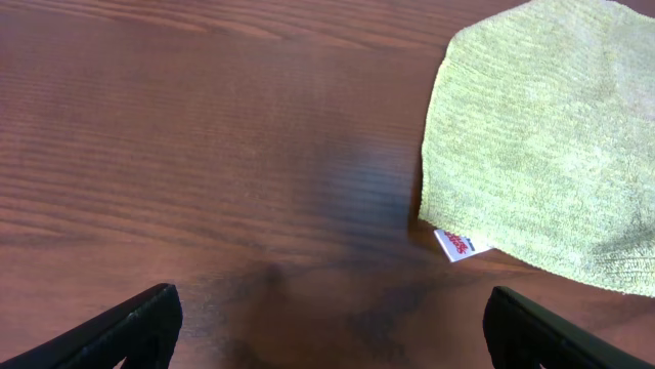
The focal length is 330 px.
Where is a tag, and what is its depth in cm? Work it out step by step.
Position in the image: (457, 246)
Opposite edges: (456, 261), (464, 236)
Span in pixels = √((464 − 456)² + (261 − 236)²) = 26 px
Physical span ≈ 1.6 cm
Depth = focal length × physical span ÷ span in pixels = 330 × 1.6 ÷ 26 = 20.3 cm
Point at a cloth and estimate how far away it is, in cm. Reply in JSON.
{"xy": [539, 139], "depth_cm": 24.4}
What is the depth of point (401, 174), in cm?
21.9
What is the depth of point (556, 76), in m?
0.281
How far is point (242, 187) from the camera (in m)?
0.205
